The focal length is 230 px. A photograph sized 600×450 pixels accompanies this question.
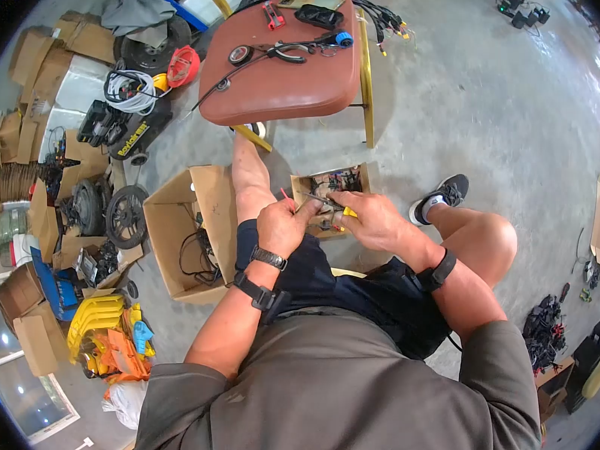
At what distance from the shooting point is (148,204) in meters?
0.792

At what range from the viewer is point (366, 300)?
1.375 ft

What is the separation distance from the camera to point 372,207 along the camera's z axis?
12.69 inches

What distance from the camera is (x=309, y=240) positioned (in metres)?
0.621

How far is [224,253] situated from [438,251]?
1.931ft

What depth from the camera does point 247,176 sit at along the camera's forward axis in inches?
26.53

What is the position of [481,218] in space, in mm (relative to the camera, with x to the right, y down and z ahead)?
(326, -13, 323)

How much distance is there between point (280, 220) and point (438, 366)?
1.015m

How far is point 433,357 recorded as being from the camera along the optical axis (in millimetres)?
772

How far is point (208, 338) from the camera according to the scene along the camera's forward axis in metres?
0.298

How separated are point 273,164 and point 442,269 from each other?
0.753m

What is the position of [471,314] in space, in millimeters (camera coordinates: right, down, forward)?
(243, 127, 243)

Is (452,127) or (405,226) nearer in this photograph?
(405,226)

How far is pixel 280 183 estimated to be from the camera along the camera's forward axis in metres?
0.894

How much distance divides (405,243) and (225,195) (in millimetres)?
614

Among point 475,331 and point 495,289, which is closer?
point 475,331

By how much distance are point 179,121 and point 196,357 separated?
114.4cm

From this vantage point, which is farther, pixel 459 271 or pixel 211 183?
pixel 211 183

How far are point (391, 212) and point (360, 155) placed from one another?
1.731ft

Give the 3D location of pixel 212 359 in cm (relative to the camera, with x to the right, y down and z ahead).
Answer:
(-13.1, 19.7, 28.3)

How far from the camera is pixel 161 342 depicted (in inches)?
53.89
